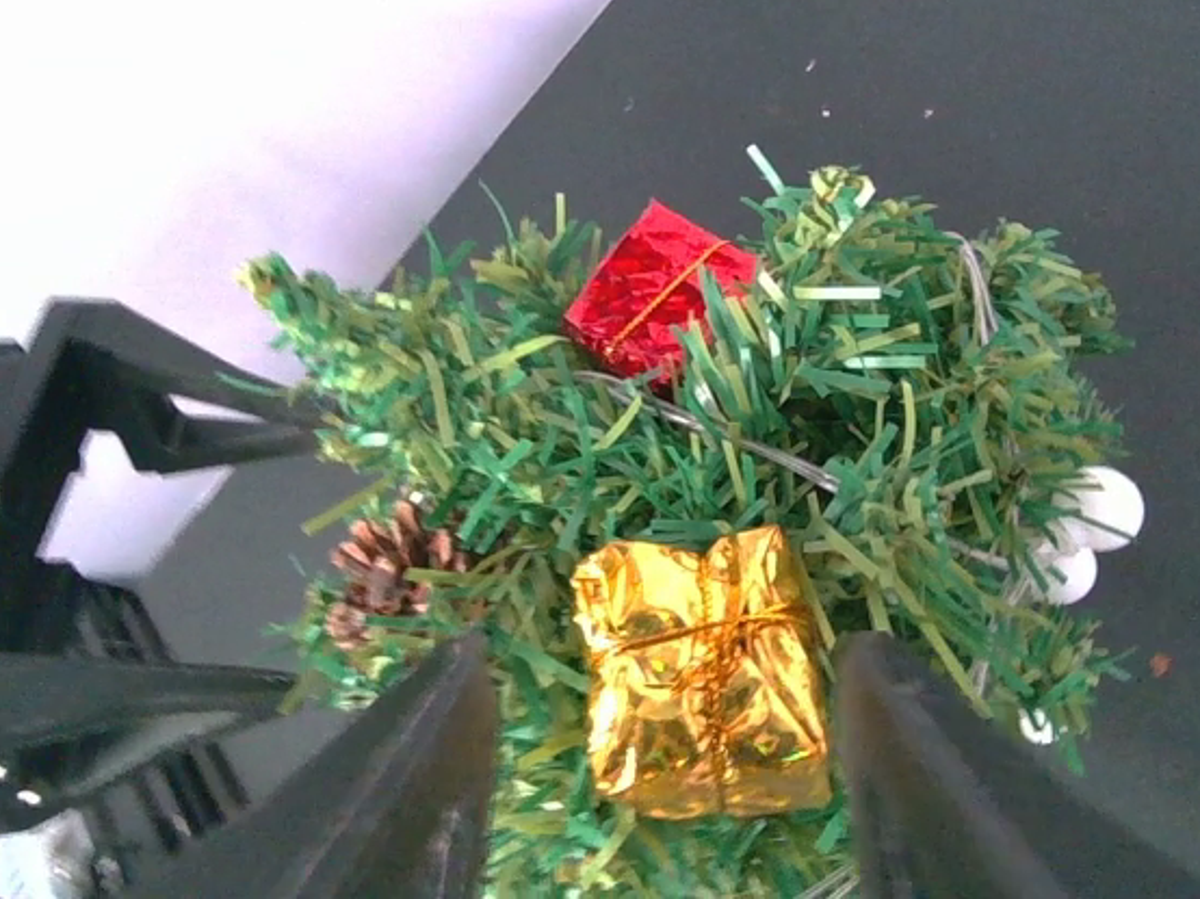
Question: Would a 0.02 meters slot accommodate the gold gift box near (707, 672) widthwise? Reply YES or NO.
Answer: NO

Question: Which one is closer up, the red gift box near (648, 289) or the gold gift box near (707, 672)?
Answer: Comparing the red gift box near (648, 289) with the gold gift box near (707, 672), the nearer to the camera is the gold gift box.

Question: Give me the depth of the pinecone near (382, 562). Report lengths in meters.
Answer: The pinecone near (382, 562) is at a depth of 0.160 meters.

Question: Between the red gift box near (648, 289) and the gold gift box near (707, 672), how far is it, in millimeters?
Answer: distance from the gold gift box near (707, 672) to the red gift box near (648, 289) is roughly 79 millimeters

